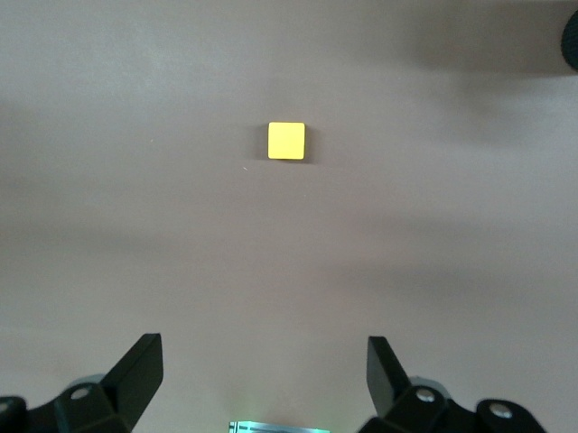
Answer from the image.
Question: I'm curious how wide the small bright yellow block is.
Answer: ~5.1 centimetres

Question: camera to the small bright yellow block distance pls
Answer: ~49.3 centimetres

